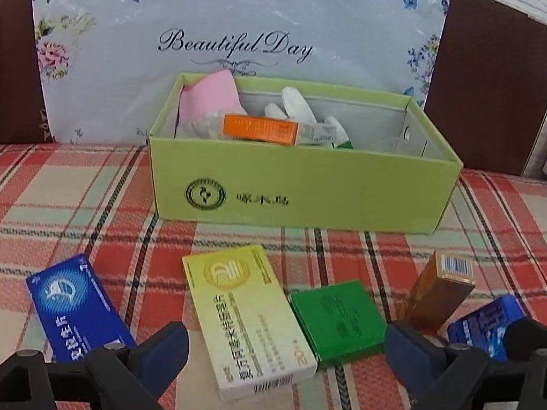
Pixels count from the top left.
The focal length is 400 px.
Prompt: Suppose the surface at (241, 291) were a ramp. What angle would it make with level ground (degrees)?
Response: 1 degree

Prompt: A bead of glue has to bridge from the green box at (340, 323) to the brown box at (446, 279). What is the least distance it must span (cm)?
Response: 2 cm

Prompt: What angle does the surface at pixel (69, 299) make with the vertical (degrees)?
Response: 89 degrees

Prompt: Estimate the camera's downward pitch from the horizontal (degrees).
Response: 38 degrees

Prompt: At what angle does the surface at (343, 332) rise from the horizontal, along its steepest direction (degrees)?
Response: 0 degrees

